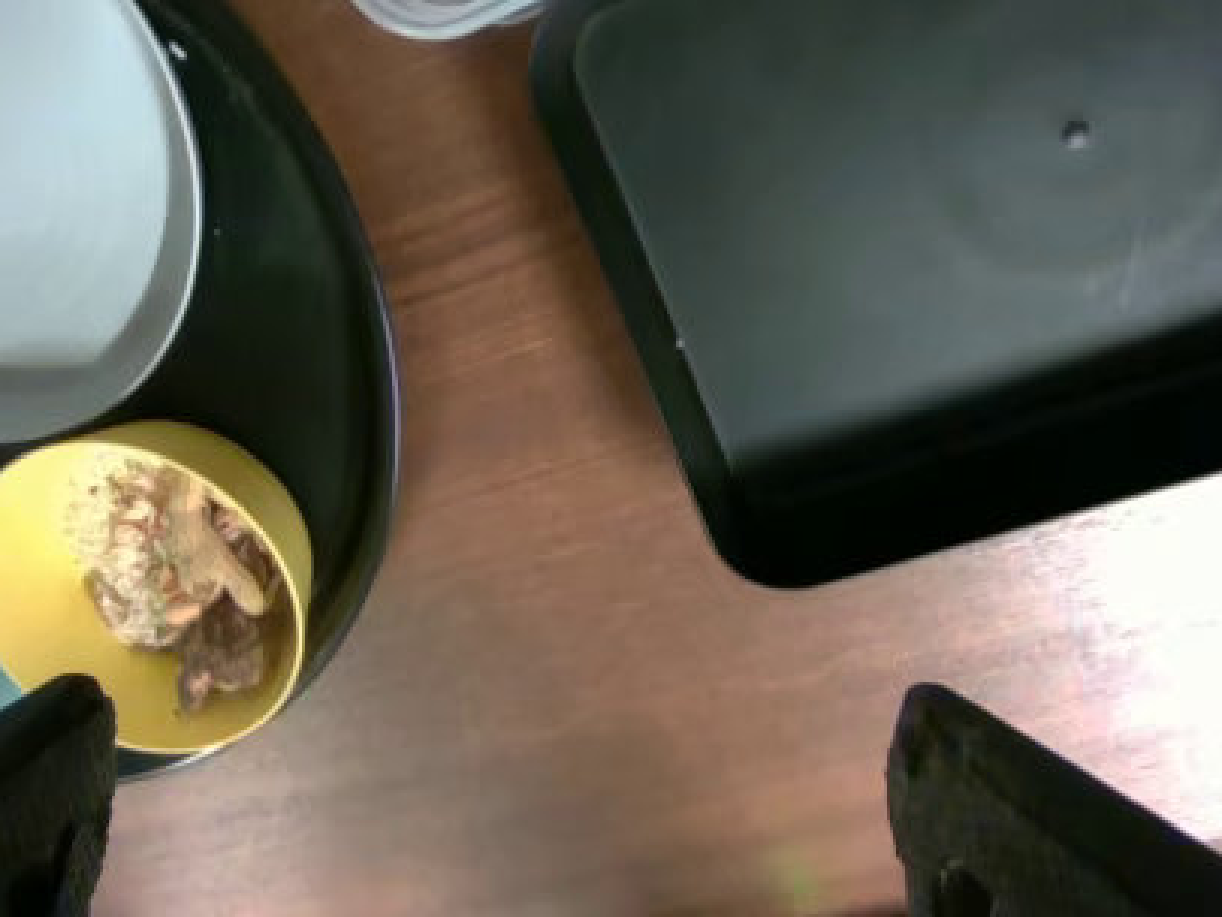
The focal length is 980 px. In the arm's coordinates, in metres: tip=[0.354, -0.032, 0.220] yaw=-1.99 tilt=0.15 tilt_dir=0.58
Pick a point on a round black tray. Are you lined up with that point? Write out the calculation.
Round black tray: at (279, 369)
Spot straight below the gripper: (590, 245)
Gap right in the picture: about -0.104 m
Gap up in the picture: about -0.047 m
Picture right, in the arm's axes = (cos(yaw), sin(yaw)) = (cos(-1.99), sin(-1.99)) = (-0.407, -0.913)
Picture up, in the arm's axes = (-sin(yaw), cos(yaw)) = (0.913, -0.407)
Move = gap right * picture right + gap up * picture up = -0.104 * (-0.407, -0.913) + (-0.047) * (0.913, -0.407) = (-0.001, 0.114) m
Goal = tip + move = (0.354, -0.032) + (-0.001, 0.114) = (0.353, 0.082) m
Length of the move = sqrt((-0.001)^2 + 0.114^2) = 0.114 m
Lined up (within 0.02 m)? 0.114 >= 0.02, so no
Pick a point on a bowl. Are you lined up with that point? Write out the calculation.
Bowl: at (31, 610)
Spot straight below the gripper: (590, 245)
Gap right in the picture: about -0.192 m
Gap up in the picture: about -0.132 m
Picture right, in the arm's axes = (cos(yaw), sin(yaw)) = (cos(-1.99), sin(-1.99)) = (-0.407, -0.913)
Picture up, in the arm's axes = (-sin(yaw), cos(yaw)) = (0.913, -0.407)
Move = gap right * picture right + gap up * picture up = -0.192 * (-0.407, -0.913) + (-0.132) * (0.913, -0.407) = (-0.042, 0.229) m
Goal = tip + move = (0.354, -0.032) + (-0.042, 0.229) = (0.312, 0.197) m
Length of the move = sqrt((-0.042)^2 + 0.229^2) = 0.233 m
Lined up (within 0.02 m)? 0.233 >= 0.02, so no
